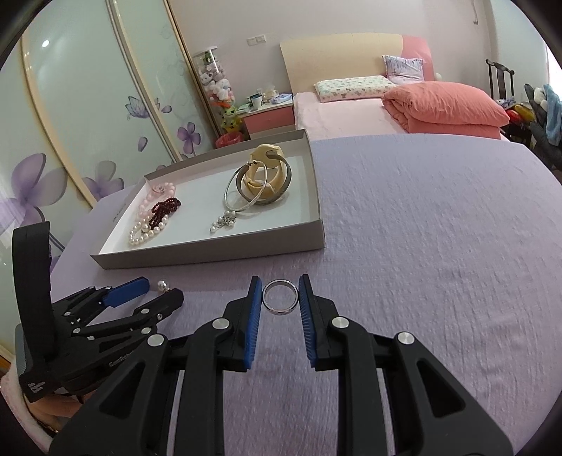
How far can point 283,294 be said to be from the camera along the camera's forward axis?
0.165 meters

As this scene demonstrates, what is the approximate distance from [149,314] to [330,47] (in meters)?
2.161

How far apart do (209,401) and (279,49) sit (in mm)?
2220

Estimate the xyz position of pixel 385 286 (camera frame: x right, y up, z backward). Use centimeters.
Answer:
(8.0, -4.5, -14.8)

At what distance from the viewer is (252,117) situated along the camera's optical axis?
170.3cm

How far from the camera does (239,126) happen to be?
1.883 metres

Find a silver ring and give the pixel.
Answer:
(280,297)

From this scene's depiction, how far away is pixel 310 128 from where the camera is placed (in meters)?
1.118

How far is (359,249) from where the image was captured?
177mm

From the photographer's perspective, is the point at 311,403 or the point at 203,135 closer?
the point at 311,403

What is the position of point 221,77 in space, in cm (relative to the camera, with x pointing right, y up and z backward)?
(-53.5, 136.0, -156.2)

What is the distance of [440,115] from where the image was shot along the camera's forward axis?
0.704 metres

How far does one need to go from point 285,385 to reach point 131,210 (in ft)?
1.213

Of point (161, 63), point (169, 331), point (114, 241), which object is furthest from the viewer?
point (161, 63)

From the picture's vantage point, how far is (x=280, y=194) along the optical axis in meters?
0.241

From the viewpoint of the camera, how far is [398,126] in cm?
95.4

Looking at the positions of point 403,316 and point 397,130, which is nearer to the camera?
point 403,316

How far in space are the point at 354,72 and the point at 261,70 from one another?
86.9 cm
